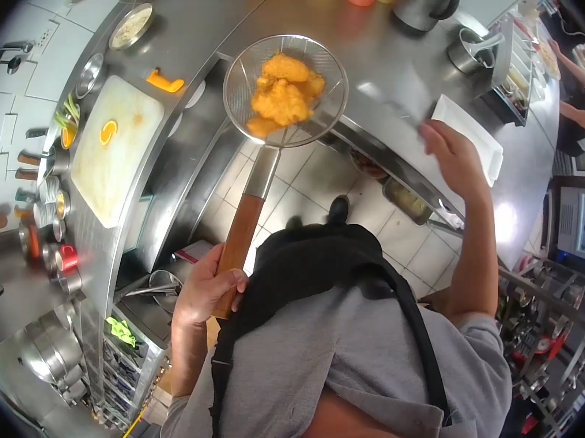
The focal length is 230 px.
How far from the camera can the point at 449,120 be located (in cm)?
38.2

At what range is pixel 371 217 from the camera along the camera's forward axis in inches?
50.23

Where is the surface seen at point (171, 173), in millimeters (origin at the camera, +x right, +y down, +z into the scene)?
(-536, -198, 879)

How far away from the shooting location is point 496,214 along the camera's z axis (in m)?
0.474

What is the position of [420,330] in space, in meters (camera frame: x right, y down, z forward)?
(0.130, 0.114, 0.183)

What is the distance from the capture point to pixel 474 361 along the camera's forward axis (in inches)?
5.28

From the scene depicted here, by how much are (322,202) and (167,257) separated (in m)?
0.908

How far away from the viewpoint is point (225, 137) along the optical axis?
1.152m

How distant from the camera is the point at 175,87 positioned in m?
0.428

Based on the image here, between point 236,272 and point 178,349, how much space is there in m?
0.168

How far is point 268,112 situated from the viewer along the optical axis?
37.3 centimetres

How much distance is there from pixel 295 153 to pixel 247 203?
0.977 metres

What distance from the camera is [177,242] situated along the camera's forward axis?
1.132 m

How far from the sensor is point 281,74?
34.1 cm

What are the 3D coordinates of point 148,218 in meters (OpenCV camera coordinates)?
(-0.670, -0.003, 0.892)
